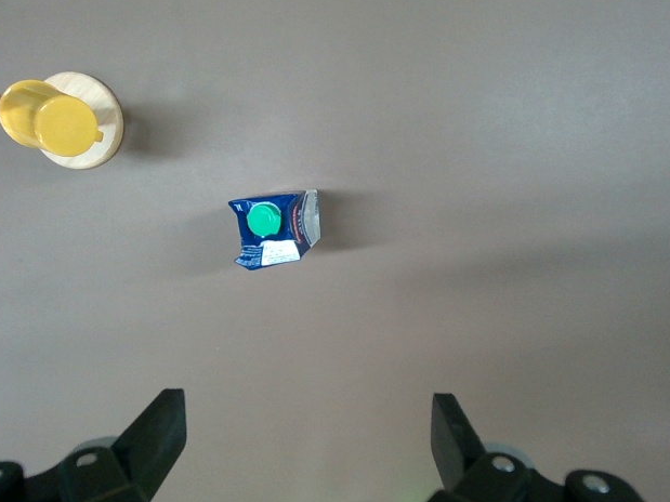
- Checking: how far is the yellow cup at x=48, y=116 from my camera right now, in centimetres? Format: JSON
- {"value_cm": 43.7}
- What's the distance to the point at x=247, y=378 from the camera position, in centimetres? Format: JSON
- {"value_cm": 65.0}
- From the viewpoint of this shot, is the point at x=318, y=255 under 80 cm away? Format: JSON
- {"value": true}
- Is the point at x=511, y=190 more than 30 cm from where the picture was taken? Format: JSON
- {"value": true}
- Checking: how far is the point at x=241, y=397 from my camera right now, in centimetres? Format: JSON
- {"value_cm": 65.5}
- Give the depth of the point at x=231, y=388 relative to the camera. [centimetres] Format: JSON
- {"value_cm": 65.4}
